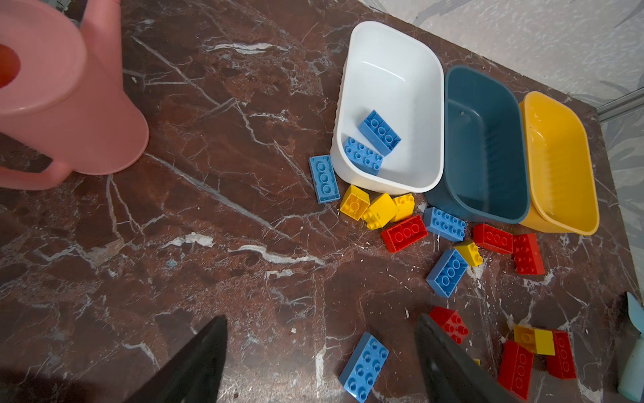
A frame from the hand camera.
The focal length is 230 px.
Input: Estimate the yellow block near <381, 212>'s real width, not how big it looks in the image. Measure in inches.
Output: 1.9 inches
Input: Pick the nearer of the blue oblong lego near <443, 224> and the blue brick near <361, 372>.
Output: The blue brick
